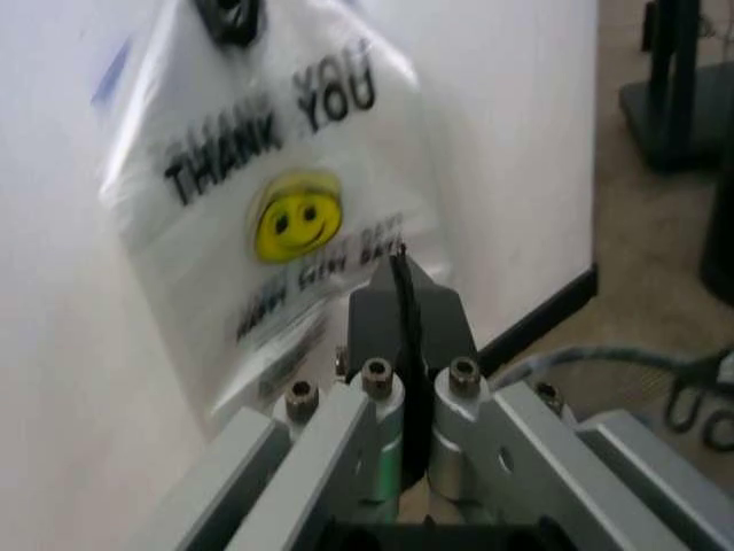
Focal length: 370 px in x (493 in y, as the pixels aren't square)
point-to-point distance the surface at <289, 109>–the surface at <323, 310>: 7 inches
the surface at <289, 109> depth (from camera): 15 inches
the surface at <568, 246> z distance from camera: 26 inches
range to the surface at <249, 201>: 16 inches
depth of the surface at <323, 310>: 18 inches
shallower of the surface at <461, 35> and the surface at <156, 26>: the surface at <156, 26>
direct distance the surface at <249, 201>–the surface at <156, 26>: 6 inches
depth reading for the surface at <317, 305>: 18 inches
